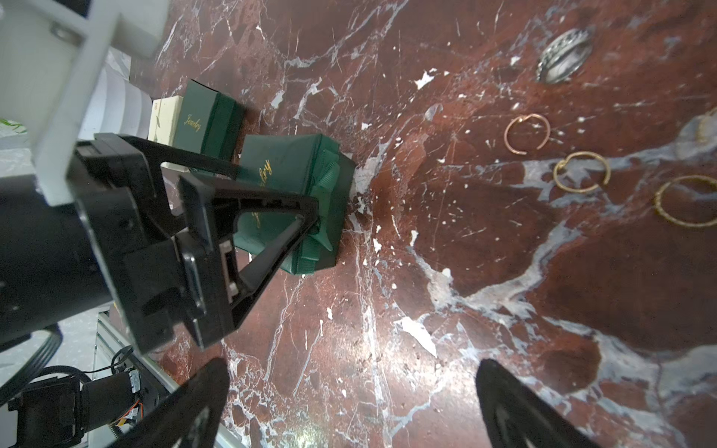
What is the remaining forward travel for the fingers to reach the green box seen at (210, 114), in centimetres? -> 22.9 centimetres
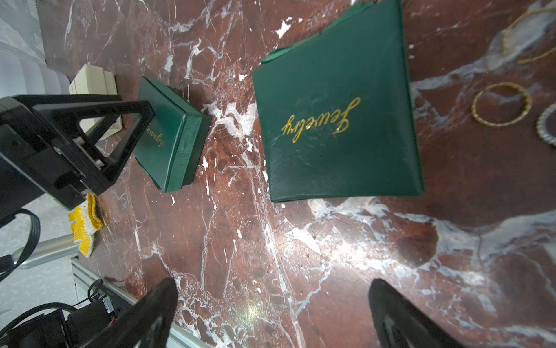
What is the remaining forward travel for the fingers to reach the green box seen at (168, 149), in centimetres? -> 12.3 centimetres
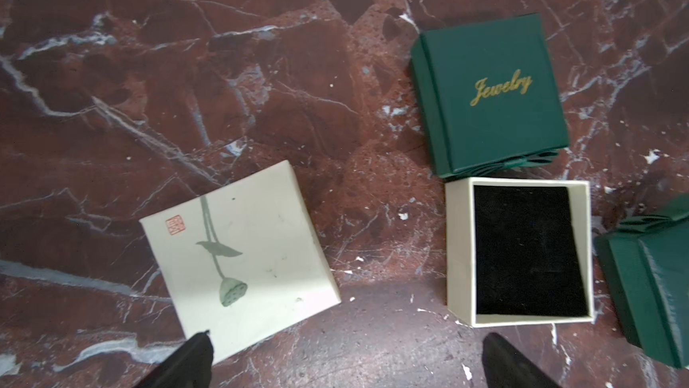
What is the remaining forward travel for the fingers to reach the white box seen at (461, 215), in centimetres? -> 8.8 centimetres
